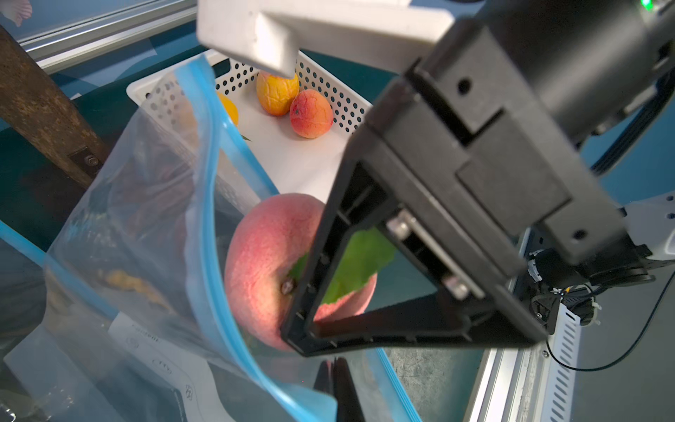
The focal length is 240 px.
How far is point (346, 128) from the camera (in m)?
0.43
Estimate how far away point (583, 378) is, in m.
0.35
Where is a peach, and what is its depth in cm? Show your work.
Pixel: (310, 107)
Edges: (291, 123), (329, 104)
Span in pixels = √((329 - 291)² + (123 - 104)²) = 42 px
Physical span ≈ 6.8 cm
Distance from the camera = focal length · physical span / span in pixels = 240 · 6.8 / 42 = 38.9 cm
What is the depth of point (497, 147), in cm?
5.1
